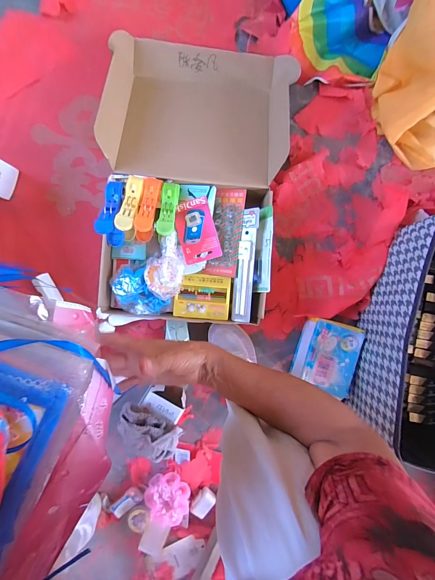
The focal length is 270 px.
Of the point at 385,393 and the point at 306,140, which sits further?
the point at 306,140

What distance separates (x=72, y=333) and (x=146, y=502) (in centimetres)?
57.5

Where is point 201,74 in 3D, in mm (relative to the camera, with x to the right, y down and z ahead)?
(-36, -489, 607)

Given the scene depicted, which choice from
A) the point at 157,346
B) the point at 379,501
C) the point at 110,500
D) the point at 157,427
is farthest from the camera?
the point at 110,500

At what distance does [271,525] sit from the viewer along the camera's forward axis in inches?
8.27

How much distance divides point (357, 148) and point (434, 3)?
245mm

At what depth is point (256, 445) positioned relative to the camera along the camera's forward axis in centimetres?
28.1

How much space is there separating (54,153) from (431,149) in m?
0.84

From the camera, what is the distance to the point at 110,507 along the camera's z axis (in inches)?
23.12

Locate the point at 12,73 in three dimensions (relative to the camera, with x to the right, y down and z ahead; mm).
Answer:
(-448, -474, 587)

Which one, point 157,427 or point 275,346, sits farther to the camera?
point 275,346

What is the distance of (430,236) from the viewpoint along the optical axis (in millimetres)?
449

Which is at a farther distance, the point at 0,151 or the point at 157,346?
the point at 0,151

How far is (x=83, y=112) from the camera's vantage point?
595mm

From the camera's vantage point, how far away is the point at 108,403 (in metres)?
0.22

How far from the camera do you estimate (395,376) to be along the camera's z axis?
0.45 meters

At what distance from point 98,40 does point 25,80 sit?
0.610 feet

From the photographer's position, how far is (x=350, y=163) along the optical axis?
0.62 m

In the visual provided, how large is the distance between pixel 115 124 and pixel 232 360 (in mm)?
514

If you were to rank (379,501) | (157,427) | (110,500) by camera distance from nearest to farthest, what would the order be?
1. (379,501)
2. (157,427)
3. (110,500)

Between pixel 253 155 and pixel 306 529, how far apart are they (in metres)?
0.60

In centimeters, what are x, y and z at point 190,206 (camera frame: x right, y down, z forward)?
(-5.5, -16.8, 54.1)

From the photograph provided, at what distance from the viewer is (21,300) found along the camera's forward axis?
0.643 ft
